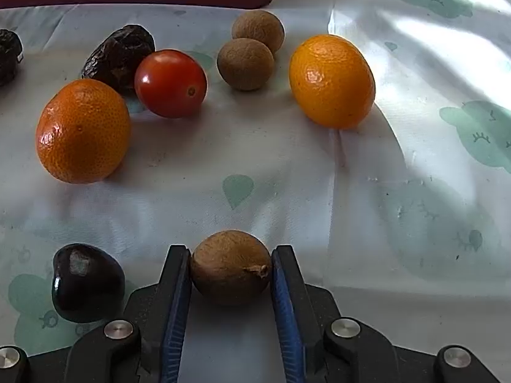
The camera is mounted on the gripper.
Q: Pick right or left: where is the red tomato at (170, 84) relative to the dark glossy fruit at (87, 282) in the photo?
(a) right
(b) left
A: a
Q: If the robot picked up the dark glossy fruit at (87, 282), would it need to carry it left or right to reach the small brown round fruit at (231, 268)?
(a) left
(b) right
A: b
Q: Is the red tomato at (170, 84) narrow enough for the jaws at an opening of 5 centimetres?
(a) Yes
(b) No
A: a
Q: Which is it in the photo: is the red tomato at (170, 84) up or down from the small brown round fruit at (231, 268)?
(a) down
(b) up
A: b
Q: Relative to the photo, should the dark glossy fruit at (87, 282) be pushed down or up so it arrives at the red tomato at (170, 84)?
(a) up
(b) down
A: a
